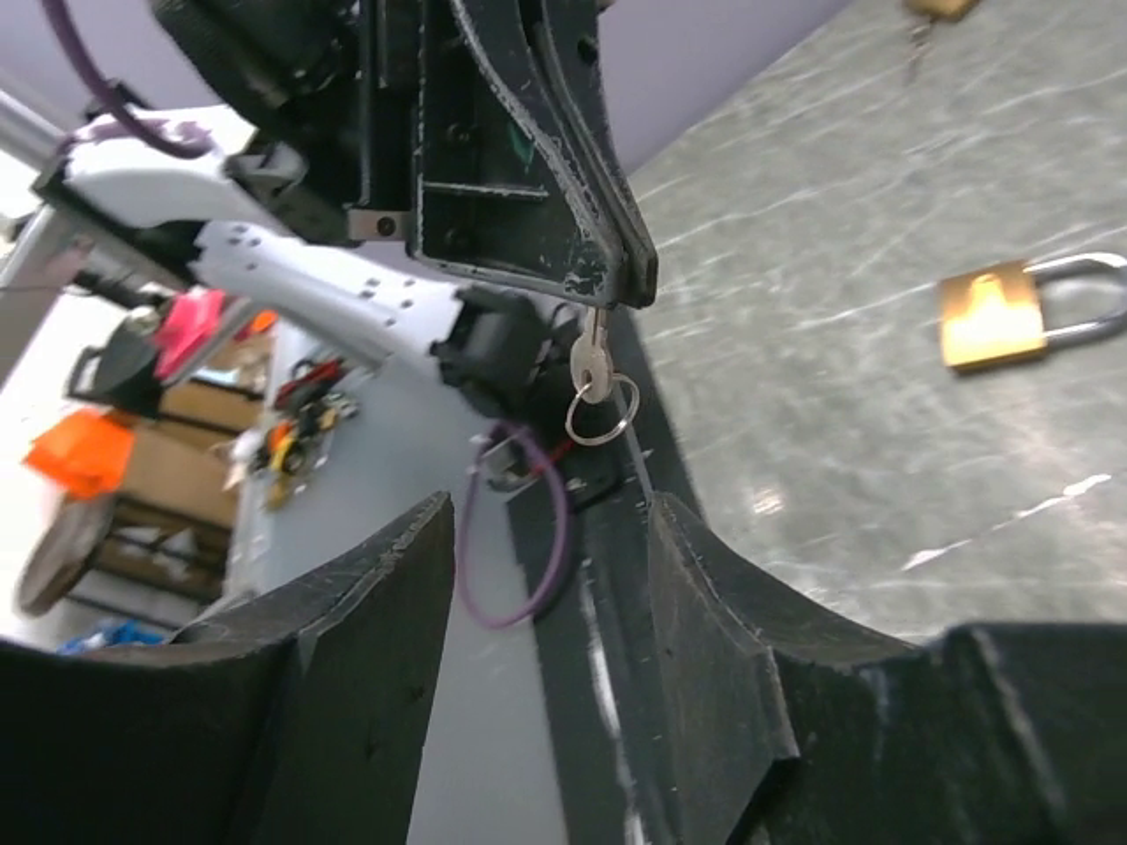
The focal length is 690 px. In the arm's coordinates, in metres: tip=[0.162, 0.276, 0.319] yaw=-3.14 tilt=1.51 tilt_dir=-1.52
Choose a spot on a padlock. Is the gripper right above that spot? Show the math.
Padlock: at (992, 324)
Spot straight below the gripper: (930, 737)
Offset right in the image ≈ 0.098 m
Offset up in the image ≈ 0.213 m
Image right, in the arm's axes = (cos(yaw), sin(yaw)) = (cos(-3.14), sin(-3.14)) = (-1.000, -0.002)
Image up, in the arm's axes = (-sin(yaw), cos(yaw)) = (0.002, -1.000)
Move = offset right * image right + offset up * image up = 0.098 * (-1.000, -0.002) + 0.213 * (0.002, -1.000) = (-0.098, -0.213) m
Goal = tip + move = (0.162, 0.276) + (-0.098, -0.213) = (0.064, 0.063) m
Distance to move = sqrt((-0.098)^2 + (-0.213)^2) = 0.234 m
Lined up (within 0.02 m)? 0.234 >= 0.02, so no
